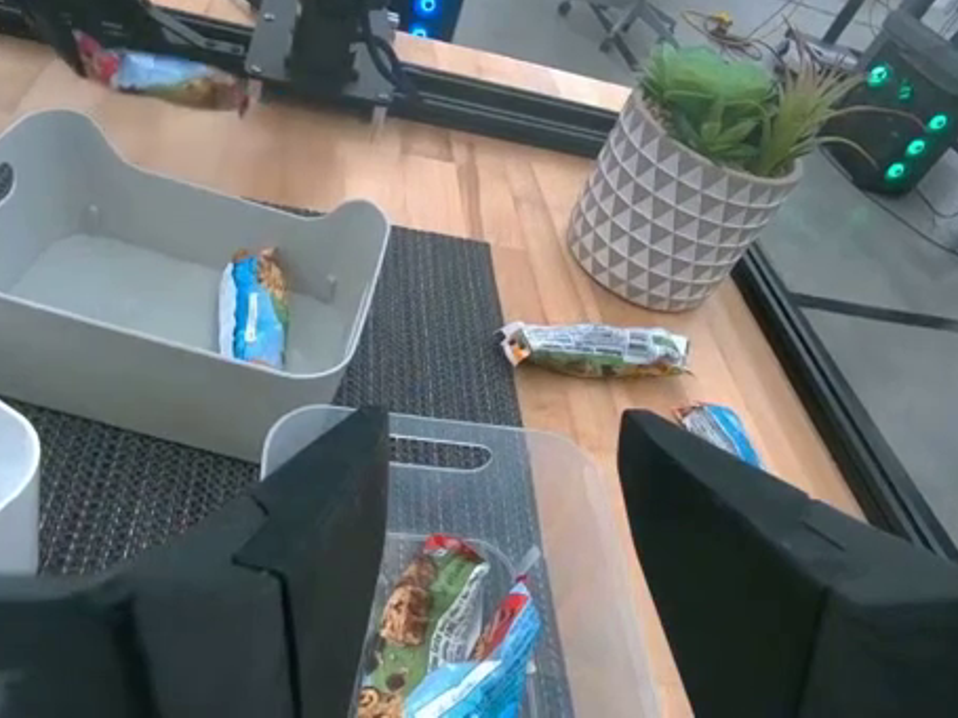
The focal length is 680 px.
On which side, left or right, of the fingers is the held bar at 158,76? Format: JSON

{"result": "left"}

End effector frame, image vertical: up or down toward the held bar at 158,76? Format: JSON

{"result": "up"}

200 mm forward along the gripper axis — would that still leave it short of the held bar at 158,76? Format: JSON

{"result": true}

